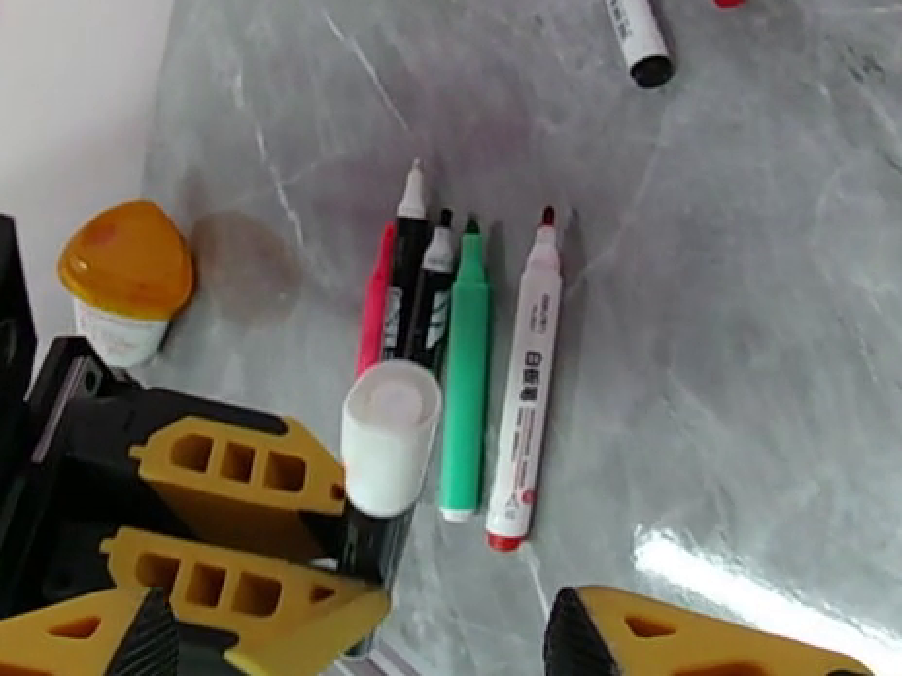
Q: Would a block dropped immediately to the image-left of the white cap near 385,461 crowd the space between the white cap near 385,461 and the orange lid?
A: yes
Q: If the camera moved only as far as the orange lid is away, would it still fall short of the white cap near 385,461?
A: no
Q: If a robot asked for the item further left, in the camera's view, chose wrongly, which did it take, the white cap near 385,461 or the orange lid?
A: the white cap
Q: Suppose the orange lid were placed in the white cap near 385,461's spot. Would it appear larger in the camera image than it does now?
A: yes
